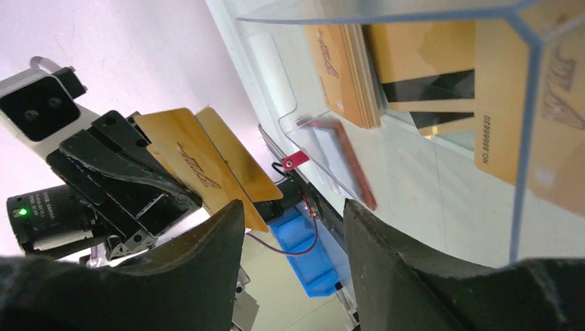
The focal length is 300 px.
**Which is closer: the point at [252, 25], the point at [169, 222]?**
point at [169, 222]

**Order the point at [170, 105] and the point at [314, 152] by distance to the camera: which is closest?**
point at [314, 152]

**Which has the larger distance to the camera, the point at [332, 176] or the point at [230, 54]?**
point at [230, 54]

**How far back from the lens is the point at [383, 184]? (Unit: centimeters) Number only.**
27.6

